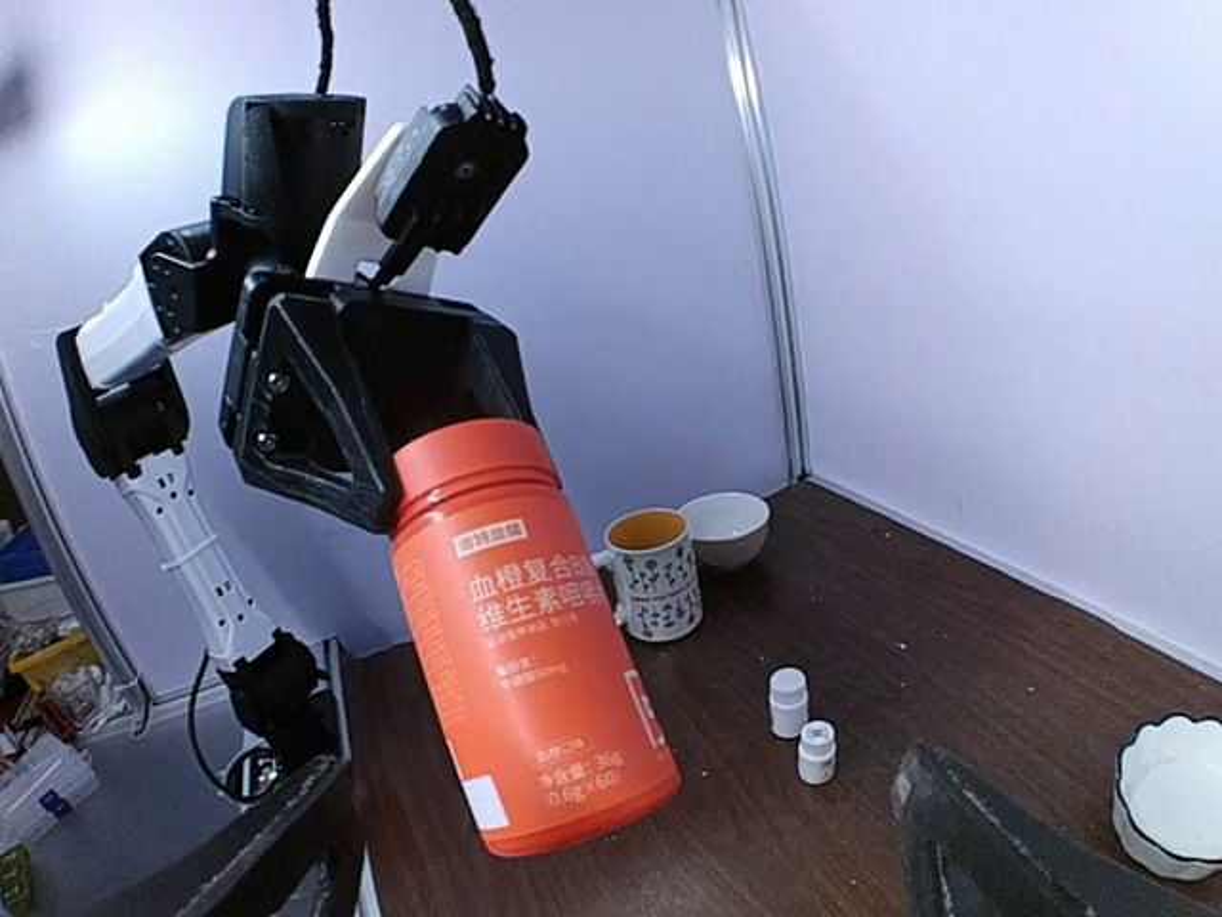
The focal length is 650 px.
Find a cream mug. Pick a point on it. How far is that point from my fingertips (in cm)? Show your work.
Where the fingertips would meet: at (630, 800), depth ≈ 9.2 cm
Cream mug: at (652, 558), depth ≈ 62.0 cm
Ahead = object depth - fingertip depth = 62.0 - 9.2 = 52.8 cm
Right of the fingertips ≈ 2.9 cm
Down from the fingertips ≈ 4.7 cm
Straight-line distance = √(ahead² + right² + down²) = √(52.8² + 2.9² + 4.7²) = 53.1 cm
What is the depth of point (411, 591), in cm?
15.9
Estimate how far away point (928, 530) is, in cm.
75.9
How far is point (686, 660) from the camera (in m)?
0.634
